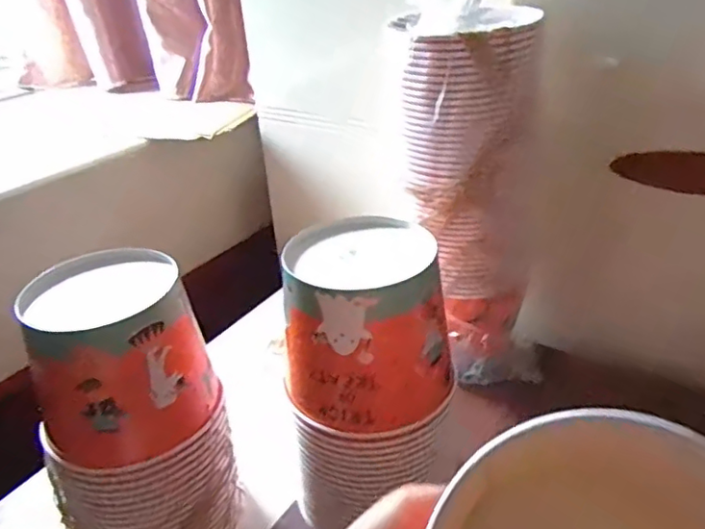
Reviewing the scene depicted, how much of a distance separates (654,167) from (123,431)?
25.20 inches

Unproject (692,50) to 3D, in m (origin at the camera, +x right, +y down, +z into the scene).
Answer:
(0.459, -0.289, 0.820)

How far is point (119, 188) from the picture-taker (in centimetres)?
100.7

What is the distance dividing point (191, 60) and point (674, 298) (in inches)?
39.61

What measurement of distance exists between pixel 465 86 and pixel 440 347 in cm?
26.7

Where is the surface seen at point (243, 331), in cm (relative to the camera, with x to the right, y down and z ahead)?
(-17.0, 10.4, 94.2)

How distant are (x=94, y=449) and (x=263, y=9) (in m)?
0.846

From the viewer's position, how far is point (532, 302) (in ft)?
2.741

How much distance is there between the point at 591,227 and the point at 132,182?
73.2cm

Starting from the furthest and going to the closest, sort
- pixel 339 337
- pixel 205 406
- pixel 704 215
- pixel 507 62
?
pixel 704 215 > pixel 507 62 > pixel 205 406 > pixel 339 337

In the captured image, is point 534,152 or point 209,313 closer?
point 534,152

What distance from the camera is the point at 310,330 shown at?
0.495 m

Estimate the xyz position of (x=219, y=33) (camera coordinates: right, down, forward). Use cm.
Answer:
(-27.1, -47.1, 121.2)

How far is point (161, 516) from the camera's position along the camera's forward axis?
0.548 m

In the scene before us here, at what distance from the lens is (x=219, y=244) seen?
1272 mm

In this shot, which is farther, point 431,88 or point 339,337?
point 431,88

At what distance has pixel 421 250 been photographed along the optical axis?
1.691 ft

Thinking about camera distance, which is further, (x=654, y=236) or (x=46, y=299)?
(x=654, y=236)

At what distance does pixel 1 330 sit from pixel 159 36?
2.332 ft

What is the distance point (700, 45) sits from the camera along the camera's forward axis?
814 millimetres

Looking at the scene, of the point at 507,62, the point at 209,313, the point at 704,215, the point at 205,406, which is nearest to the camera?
the point at 205,406

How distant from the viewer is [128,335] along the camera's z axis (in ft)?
1.535

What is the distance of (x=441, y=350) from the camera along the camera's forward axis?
52.7cm
